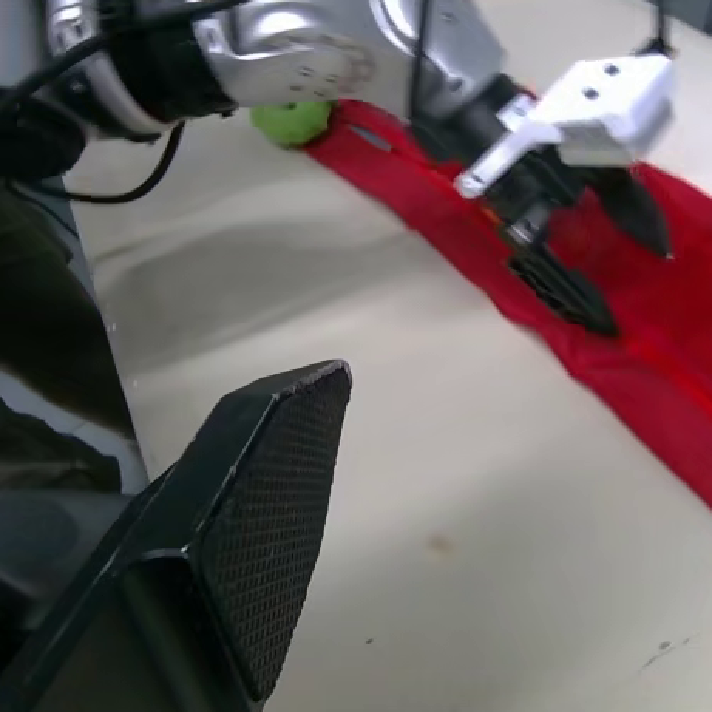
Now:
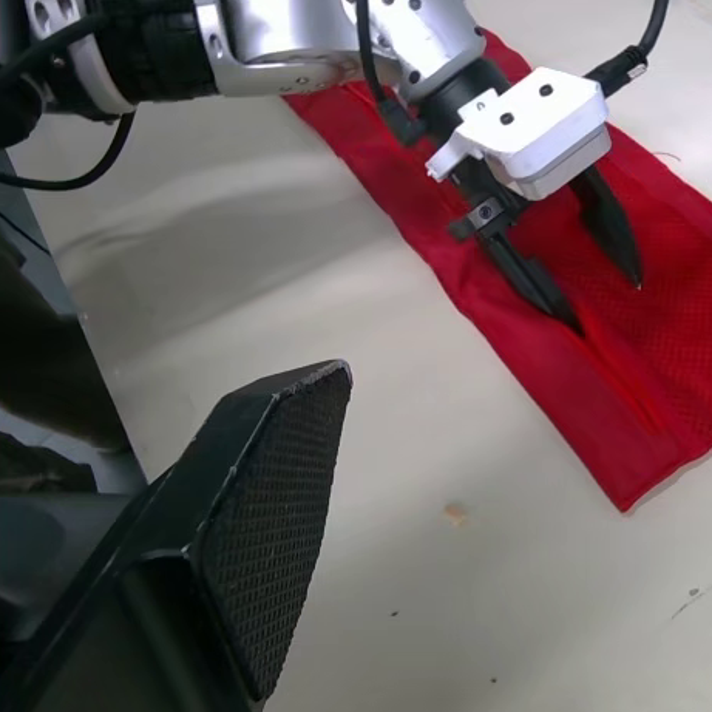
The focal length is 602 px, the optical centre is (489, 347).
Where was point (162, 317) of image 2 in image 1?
[184, 332]
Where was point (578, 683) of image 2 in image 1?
out of view
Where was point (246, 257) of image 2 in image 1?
[267, 278]
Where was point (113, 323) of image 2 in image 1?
[138, 335]
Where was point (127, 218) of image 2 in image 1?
[160, 234]
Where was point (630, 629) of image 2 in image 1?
[604, 675]
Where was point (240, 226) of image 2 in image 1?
[264, 248]
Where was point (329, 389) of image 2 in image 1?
on the gripper
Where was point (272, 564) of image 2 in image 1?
on the gripper
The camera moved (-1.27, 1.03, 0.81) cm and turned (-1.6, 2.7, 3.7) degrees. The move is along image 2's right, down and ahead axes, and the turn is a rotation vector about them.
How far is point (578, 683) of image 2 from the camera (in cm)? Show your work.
Match in image 1: out of view, so can't triangulate
Depth ≈ 21.8 cm
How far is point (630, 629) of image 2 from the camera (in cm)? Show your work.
Match in image 1: (604, 675)
Lens distortion: small
With the camera's turn undone = (604, 675) rotated by (1.6, -2.7, -3.7) degrees = (593, 644)
Shift in x = 593 − 630 = -37 px
Pixels from centre = 593 − 489 = 104 px
Depth = (focal length × move right − pixels from centre × move ahead) / shift = (602 × (-1.27) − 104 × 0.81) / (-37) = (-764.54 − 84.24) / (-37) = -848.78 / (-37) = 22.9 cm
